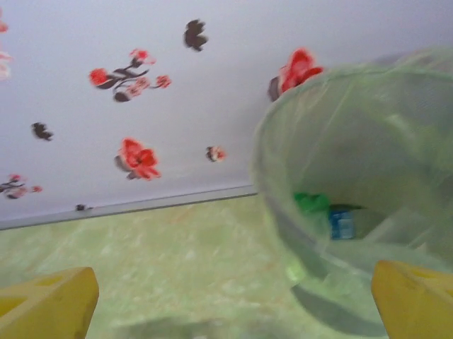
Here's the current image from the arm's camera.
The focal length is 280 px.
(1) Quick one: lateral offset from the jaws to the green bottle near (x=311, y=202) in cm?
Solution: Just about 12.2cm to the right.
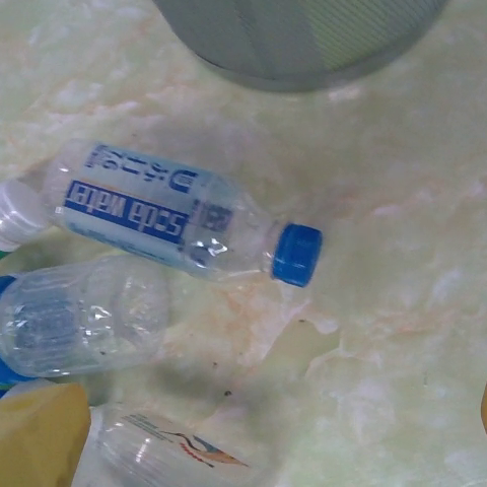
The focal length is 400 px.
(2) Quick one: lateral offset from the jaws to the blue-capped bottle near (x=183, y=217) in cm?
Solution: Just about 5.0cm to the left.
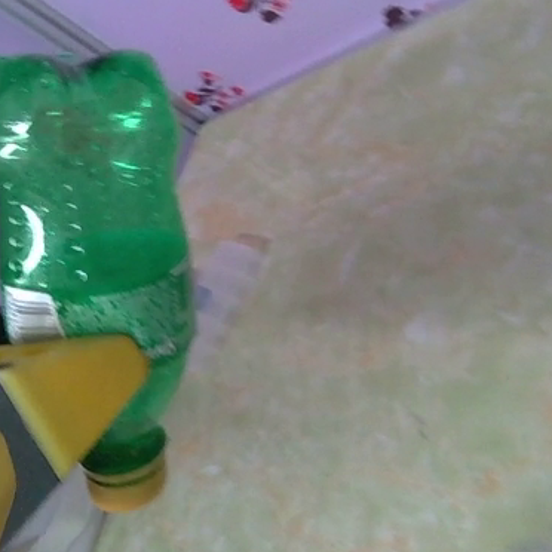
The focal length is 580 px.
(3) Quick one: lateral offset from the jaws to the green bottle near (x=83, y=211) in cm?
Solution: Just about 6.1cm to the left.
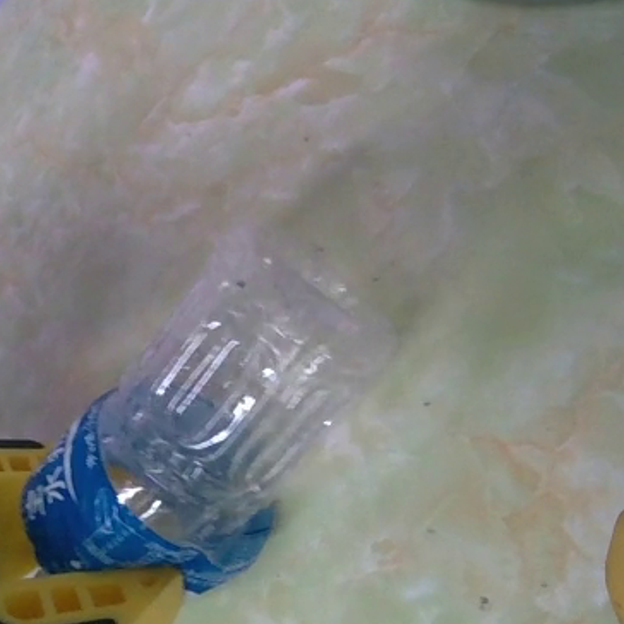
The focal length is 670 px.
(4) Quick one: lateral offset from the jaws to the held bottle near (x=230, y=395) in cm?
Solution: Just about 1.1cm to the left.
